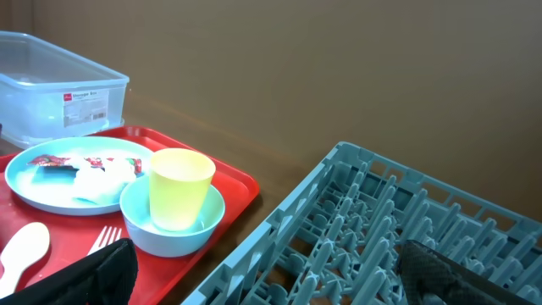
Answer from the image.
- If a line-scan sensor read this frame column by column starting from the left edge, which would it capture first, the yellow cup or the red wrapper?
= the red wrapper
- From the camera's viewpoint, should the yellow cup be moved right or left to close the sideways gap to the red wrapper?
= left
